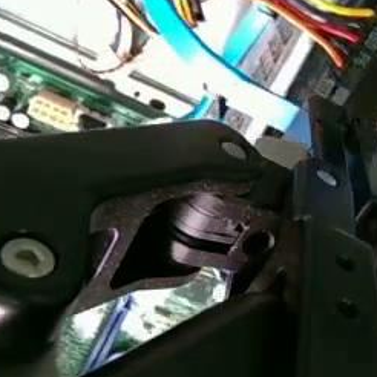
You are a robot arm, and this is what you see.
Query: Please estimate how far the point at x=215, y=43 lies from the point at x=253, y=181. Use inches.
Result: 8.3 in
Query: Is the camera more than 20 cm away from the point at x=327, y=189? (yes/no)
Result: No
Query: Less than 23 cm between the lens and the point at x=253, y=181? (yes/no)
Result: Yes
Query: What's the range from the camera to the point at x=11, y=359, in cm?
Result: 7.5 cm
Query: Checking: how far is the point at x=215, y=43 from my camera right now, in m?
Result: 0.309 m
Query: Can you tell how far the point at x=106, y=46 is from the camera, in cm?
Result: 31.5 cm
